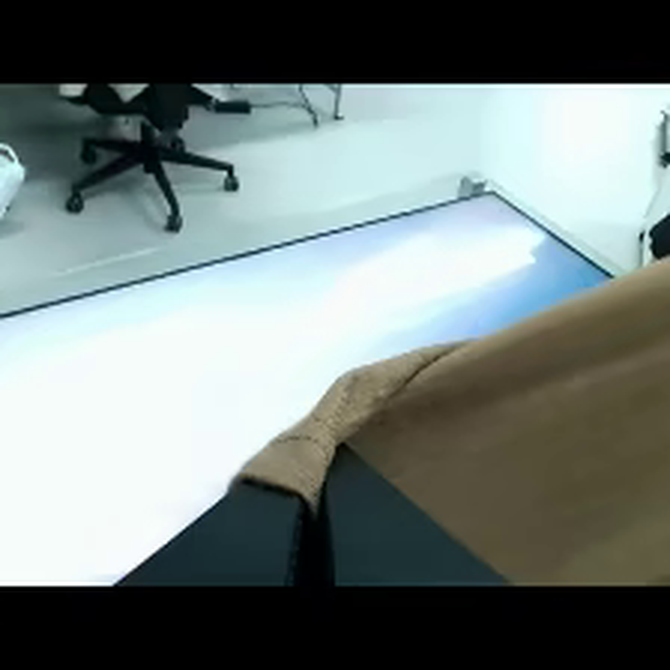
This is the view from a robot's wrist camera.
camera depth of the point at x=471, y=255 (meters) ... 1.27
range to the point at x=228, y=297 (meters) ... 1.11
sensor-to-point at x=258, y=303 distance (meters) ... 1.10
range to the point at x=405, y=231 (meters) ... 1.30
